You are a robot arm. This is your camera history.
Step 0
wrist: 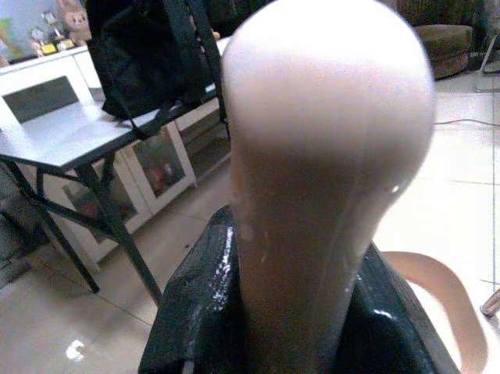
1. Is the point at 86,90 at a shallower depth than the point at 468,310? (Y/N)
N
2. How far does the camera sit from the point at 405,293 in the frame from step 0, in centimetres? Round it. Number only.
6
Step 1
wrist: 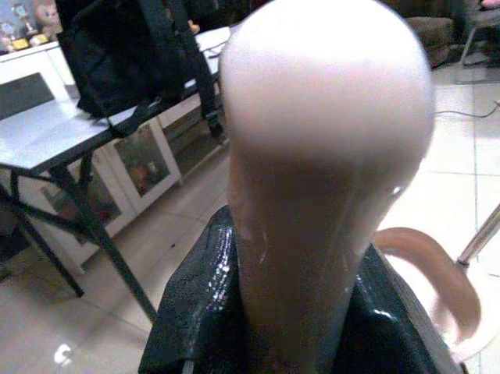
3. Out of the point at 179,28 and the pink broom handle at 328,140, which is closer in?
pink broom handle at 328,140
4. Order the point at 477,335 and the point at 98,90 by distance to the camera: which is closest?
point at 477,335
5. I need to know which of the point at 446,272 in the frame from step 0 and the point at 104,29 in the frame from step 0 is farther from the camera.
point at 104,29 in the frame from step 0
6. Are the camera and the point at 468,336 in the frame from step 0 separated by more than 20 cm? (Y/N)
Y
